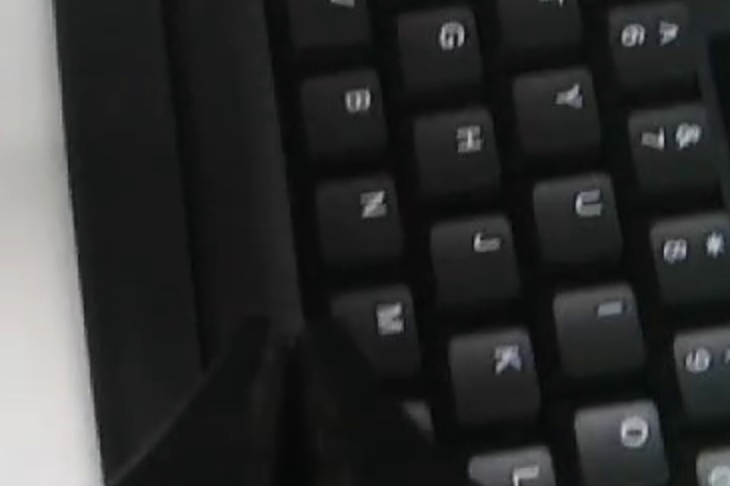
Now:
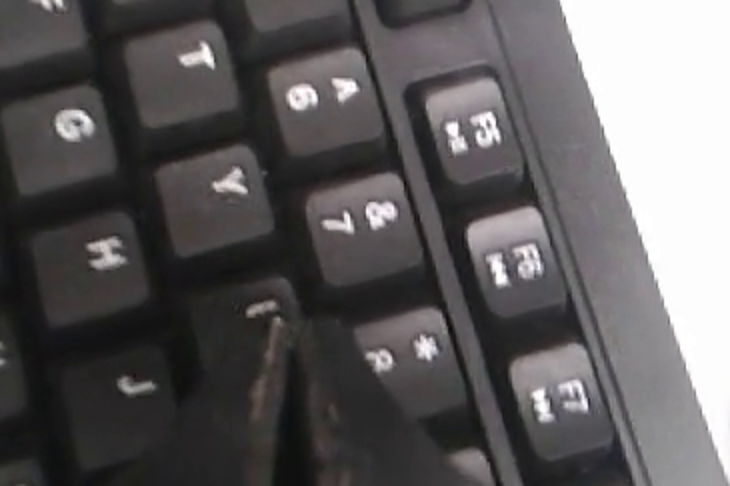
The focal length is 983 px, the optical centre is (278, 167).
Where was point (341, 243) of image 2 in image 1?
[652, 156]
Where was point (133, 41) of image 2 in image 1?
out of view
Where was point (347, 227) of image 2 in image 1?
[659, 142]
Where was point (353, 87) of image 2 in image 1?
[674, 31]
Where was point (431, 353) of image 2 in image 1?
[717, 249]
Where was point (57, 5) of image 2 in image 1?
out of view
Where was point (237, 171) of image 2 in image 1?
[576, 87]
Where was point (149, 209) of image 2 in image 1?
[504, 109]
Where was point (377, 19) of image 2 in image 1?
out of view
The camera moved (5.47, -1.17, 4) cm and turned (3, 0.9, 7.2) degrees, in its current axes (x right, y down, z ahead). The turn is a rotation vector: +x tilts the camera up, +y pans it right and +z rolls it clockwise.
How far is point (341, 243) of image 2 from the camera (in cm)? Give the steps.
In image 1: (652, 156)
Lens distortion: small
Without the rotation = (652, 156) rotated by (-3, -0.9, -7.2) degrees = (633, 162)
Disparity in x = 633 - 341 = 292 px
Pixels from centre = 633 - 278 = 355 px
Depth = (focal length * move right - pixels from centre * move ahead) / disparity = (983 * 5.47 - 355 * 4) / 292 = (5377.01 - 1420) / 292 = 3957.01 / 292 = 13.6 cm
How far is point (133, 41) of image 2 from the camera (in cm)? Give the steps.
In image 1: out of view, so can't triangulate
Depth: about 14.1 cm
